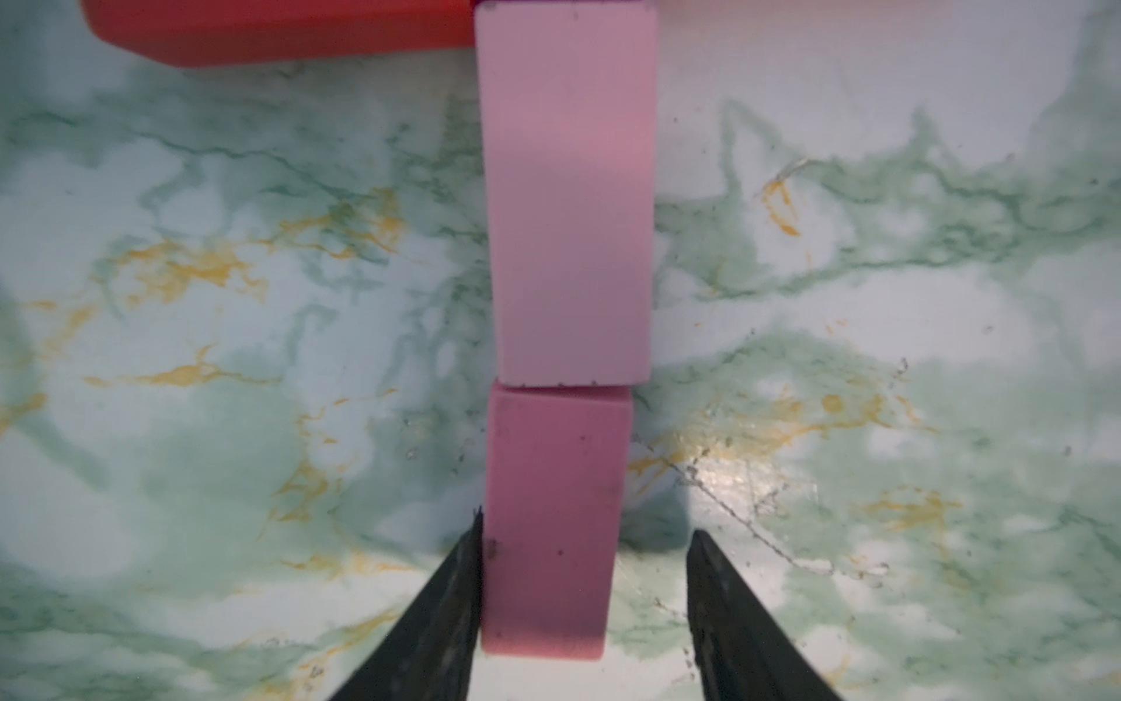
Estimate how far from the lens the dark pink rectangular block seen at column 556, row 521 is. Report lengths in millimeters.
Approximately 79 millimeters.
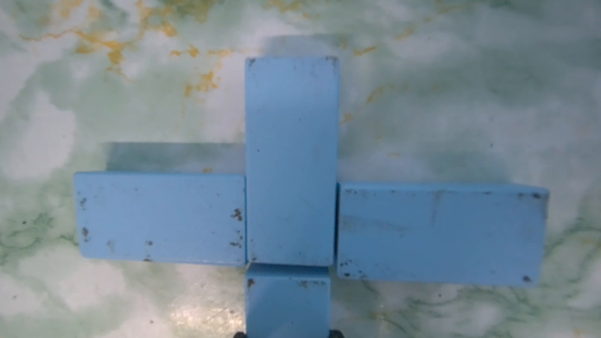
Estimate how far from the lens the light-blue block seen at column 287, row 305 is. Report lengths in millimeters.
Approximately 86 millimeters.
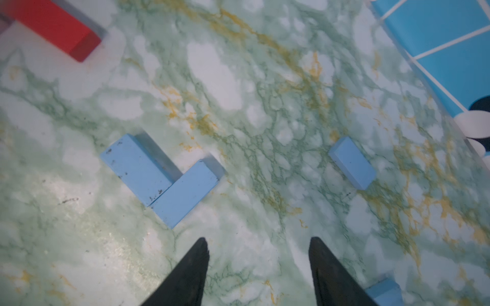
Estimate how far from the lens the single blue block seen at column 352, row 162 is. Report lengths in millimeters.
Approximately 214 millimeters.
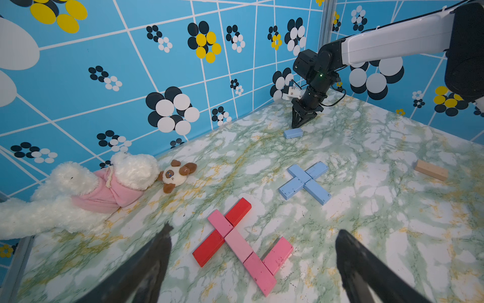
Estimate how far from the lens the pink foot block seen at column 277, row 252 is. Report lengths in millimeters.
Approximately 332 millimeters.
